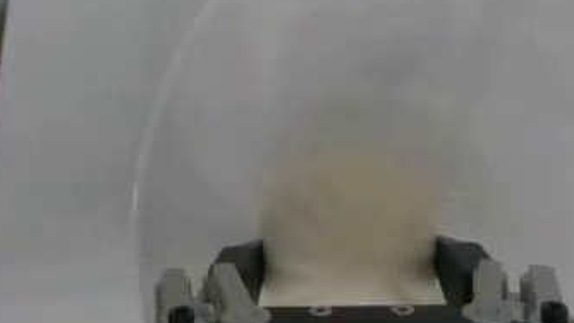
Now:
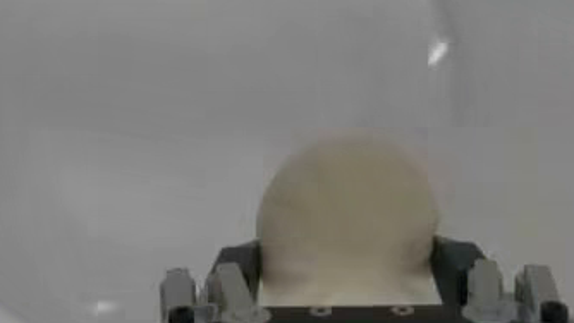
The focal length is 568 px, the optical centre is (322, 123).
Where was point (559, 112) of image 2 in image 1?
out of view
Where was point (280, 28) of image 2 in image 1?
out of view
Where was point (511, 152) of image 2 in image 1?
out of view
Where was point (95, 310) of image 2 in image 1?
out of view
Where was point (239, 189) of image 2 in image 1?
out of view
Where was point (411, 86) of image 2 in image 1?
out of view
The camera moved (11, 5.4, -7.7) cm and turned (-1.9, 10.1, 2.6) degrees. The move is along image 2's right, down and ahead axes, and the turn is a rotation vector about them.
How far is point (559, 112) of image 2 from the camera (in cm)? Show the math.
In image 1: out of view, so can't triangulate
Depth ≈ 41.4 cm
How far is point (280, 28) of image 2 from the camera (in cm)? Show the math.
In image 1: out of view, so can't triangulate
Depth ≈ 34.5 cm
